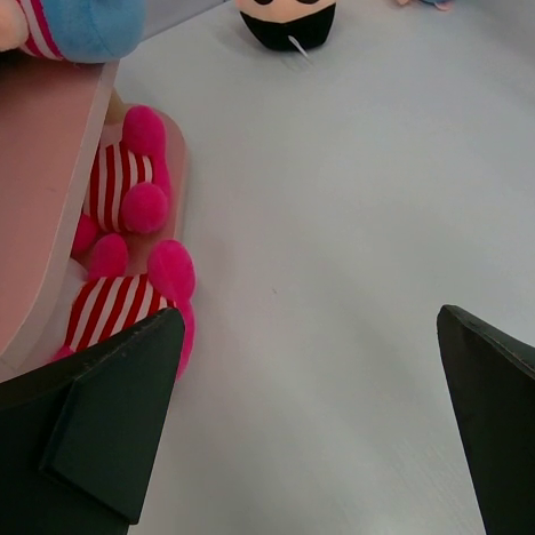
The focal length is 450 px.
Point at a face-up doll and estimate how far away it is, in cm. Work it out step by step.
Pixel: (288, 17)
Edges: (244, 18), (333, 18)
Apparent span = 333 - 244 = 89 px
Actual span ≈ 10.9 cm
Distance = focal length · actual span / apparent span = 450 · 10.9 / 89 = 55.1 cm
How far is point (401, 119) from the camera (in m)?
0.507
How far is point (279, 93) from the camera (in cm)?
54.1
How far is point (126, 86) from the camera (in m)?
0.566
